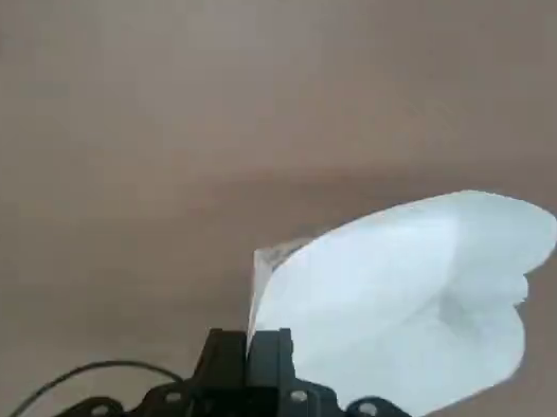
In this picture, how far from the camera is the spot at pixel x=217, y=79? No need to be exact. About 29 cm.
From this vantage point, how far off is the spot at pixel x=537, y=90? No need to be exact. About 29 cm.
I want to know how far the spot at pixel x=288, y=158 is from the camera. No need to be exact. About 31 cm.
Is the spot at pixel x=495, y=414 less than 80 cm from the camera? Yep.
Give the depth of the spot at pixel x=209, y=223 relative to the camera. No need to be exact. About 32 cm.
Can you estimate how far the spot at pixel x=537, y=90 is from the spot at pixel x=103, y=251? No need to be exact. About 35 cm.
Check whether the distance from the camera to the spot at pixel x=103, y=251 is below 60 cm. Yep.
